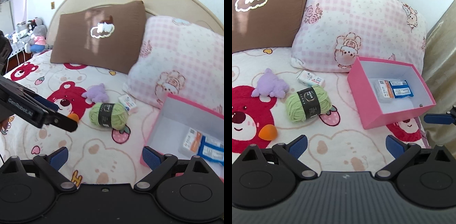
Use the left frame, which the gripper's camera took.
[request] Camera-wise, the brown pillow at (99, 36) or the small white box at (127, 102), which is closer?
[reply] small white box
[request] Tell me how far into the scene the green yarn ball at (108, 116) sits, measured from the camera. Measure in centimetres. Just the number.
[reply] 39.0
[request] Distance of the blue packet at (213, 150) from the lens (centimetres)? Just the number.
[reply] 30.4
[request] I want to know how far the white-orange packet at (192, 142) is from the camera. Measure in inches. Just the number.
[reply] 12.9
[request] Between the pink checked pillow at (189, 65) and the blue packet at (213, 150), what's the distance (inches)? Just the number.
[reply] 11.8
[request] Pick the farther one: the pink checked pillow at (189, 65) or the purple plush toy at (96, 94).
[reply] purple plush toy
